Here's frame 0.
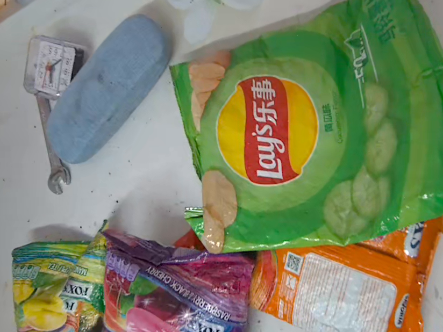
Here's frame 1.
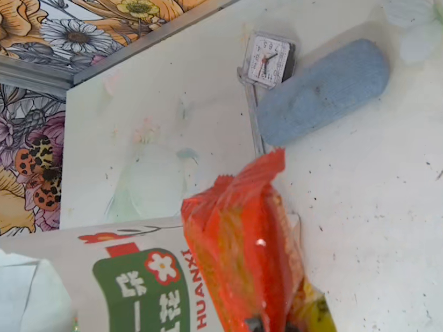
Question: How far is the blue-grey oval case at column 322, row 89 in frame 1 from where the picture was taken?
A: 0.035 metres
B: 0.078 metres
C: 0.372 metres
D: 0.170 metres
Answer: C

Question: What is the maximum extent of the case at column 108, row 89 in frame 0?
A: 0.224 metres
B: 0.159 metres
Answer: B

